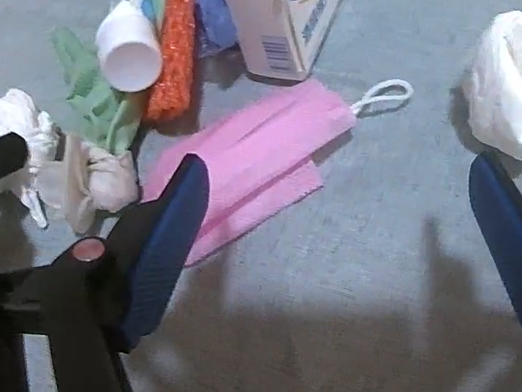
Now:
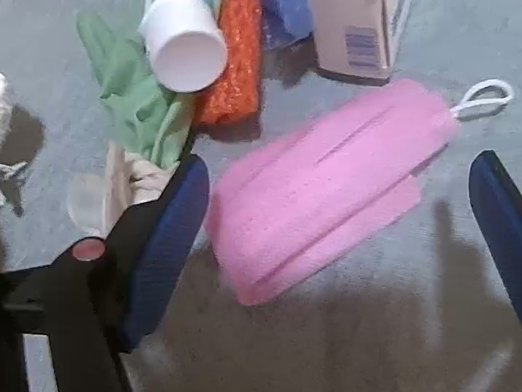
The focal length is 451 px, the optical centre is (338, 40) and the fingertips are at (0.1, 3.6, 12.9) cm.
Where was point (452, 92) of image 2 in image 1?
[358, 91]
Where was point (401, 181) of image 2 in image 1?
[302, 164]
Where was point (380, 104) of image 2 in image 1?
[284, 100]
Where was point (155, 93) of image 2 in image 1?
[108, 93]
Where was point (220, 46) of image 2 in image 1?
[155, 54]
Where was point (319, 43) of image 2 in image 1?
[244, 50]
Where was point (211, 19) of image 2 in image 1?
[151, 32]
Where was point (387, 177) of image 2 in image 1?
[286, 160]
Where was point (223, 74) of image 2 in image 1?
[159, 77]
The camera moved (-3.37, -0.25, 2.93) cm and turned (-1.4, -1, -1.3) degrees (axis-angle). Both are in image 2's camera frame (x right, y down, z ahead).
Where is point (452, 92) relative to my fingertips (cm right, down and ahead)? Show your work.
In image 1: (358, 91)
Lens distortion: small
With the camera's turn undone = (358, 91) rotated by (1.4, 1, 1.3) degrees = (365, 80)
Shift in x = 365 - 452 = -87 px
Pixels from centre = 365 - 338 = 27 px
Depth = (focal length * move right - pixels from centre * move ahead) / shift = (451 * (-3.37) - 27 * 2.93) / (-87) = (-1519.87 - 79.11) / (-87) = -1598.98 / (-87) = 18.4 cm
Right of the camera ~ 4.8 cm
Down from the camera ~ 2.2 cm
From the fingertips = (right, down, depth) - fingertips = (4.8, 2.2, 18.4) - (0.1, 3.6, 12.9) = (4.7, -1.4, 5.5) cm
Between the fingers? no
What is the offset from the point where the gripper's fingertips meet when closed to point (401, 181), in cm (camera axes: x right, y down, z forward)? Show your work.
In image 1: (302, 164)
Lens distortion: small
With the camera's turn undone = (302, 164) rotated by (1.4, 1, 1.3) degrees = (307, 151)
Shift in x = 307 - 401 = -94 px
Pixels from centre = 307 - 338 = -31 px
Depth = (focal length * move right - pixels from centre * move ahead) / shift = (451 * (-3.37) - (-31) * 2.93) / (-94) = (-1519.87 - (-90.83)) / (-94) = -1429.04 / (-94) = 15.2 cm
Right of the camera ~ 2.2 cm
Down from the camera ~ 4.9 cm
From the fingertips = (right, down, depth) - fingertips = (2.2, 4.9, 15.2) - (0.1, 3.6, 12.9) = (2.1, 1.3, 2.3) cm
Between the fingers? no
